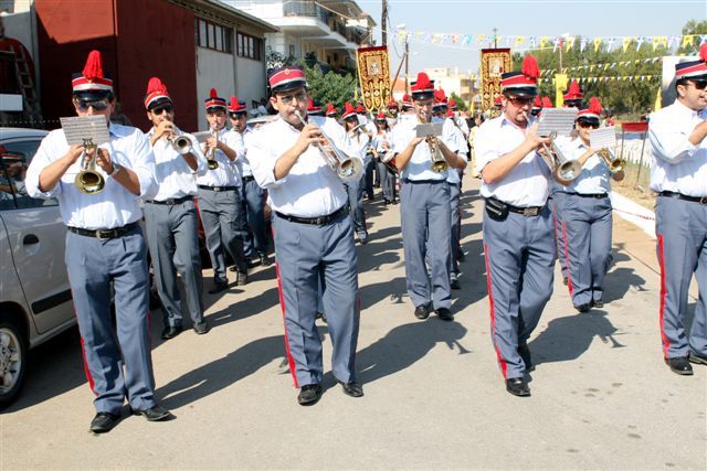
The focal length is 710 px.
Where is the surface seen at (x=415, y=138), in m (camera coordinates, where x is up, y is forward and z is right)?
(0.87, 6.35, 0.56)

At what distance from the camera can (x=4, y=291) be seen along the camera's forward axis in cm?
470

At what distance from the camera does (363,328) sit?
653cm

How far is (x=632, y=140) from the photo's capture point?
101 ft

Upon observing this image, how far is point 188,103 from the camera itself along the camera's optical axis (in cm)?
2011

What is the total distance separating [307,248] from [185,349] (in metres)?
1.99

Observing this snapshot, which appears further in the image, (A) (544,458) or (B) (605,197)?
(B) (605,197)

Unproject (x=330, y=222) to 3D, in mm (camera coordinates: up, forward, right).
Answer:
(88, 4699, -150)

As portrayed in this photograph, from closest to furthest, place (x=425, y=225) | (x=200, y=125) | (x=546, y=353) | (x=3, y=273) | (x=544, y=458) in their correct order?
(x=544, y=458) → (x=3, y=273) → (x=546, y=353) → (x=425, y=225) → (x=200, y=125)

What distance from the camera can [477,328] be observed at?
648 centimetres

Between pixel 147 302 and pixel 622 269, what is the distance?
6358 millimetres

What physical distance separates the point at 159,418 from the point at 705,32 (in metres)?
62.8

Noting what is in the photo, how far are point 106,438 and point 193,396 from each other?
0.76m

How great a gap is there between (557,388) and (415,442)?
1.35 m

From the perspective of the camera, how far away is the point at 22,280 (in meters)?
4.92

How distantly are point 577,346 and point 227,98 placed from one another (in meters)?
21.1

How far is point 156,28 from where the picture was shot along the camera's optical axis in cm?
1789

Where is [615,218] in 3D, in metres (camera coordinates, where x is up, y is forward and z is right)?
(0.31, 13.09, 4.83)

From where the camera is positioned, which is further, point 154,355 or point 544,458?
point 154,355

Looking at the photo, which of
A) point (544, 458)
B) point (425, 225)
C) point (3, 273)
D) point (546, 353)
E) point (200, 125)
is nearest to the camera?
point (544, 458)

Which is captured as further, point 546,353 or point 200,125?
point 200,125

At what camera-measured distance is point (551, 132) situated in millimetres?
4555

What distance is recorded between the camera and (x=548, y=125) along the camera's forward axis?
4.51 m
